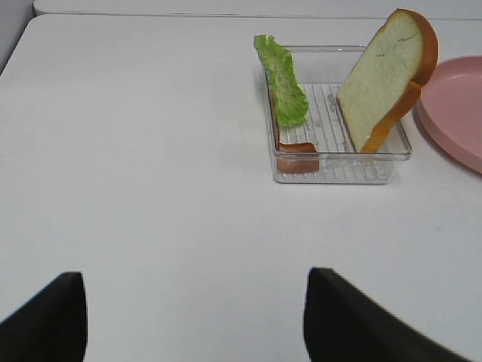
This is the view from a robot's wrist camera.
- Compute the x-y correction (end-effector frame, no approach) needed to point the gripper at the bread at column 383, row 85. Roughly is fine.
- Right: 20 cm, up: 1 cm.
